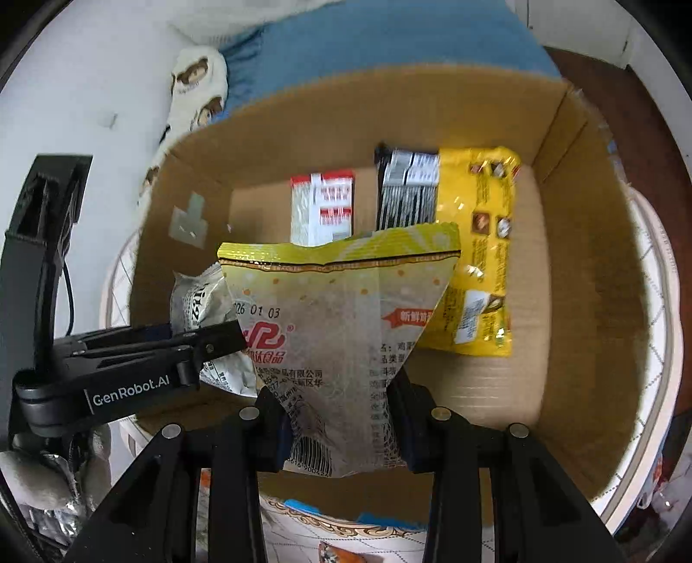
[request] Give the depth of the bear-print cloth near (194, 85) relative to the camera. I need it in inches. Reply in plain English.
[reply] The camera sees the bear-print cloth near (194, 85) at a depth of 27.8 inches.
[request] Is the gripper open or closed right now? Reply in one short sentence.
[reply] The gripper is partly closed, pinching something between its jaws.
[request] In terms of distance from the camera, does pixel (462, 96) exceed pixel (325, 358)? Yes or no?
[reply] yes
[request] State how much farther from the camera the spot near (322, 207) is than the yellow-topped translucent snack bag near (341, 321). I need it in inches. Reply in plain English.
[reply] The spot near (322, 207) sits deeper in the scene than the yellow-topped translucent snack bag near (341, 321), by 5.3 inches.
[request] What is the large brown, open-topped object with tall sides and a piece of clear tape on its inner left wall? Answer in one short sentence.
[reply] It is a cardboard box.
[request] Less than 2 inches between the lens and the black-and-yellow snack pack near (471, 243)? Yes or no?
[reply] no
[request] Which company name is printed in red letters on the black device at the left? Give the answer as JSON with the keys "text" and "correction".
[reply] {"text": "GenRobot.AI", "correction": "The lettering is white, not red."}
